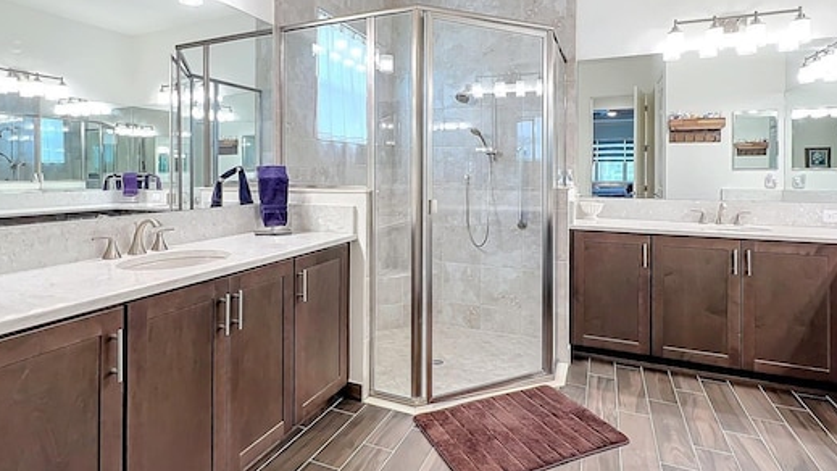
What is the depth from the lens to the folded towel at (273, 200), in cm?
249.0
